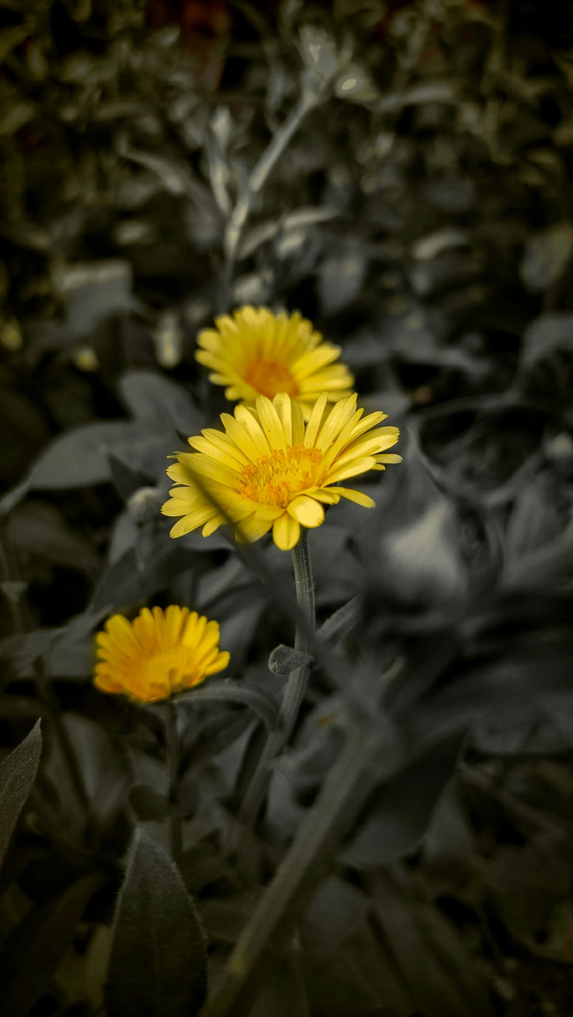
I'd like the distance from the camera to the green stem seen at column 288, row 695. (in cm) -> 17.7 cm
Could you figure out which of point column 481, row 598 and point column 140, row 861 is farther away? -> point column 481, row 598
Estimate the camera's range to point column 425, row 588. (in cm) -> 18.1 cm
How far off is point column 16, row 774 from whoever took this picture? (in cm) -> 17.3 cm
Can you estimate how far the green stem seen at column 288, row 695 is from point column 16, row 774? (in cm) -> 6.3 cm
